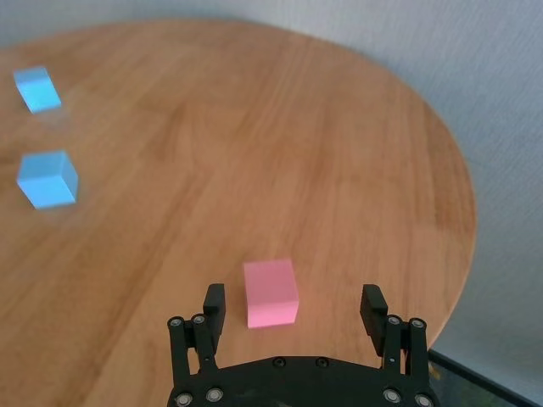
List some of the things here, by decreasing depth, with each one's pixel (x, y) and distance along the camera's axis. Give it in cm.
- blue cube: [35, 86]; 33.5 cm
- blue cube: [48, 180]; 24.9 cm
- pink cube: [271, 292]; 19.6 cm

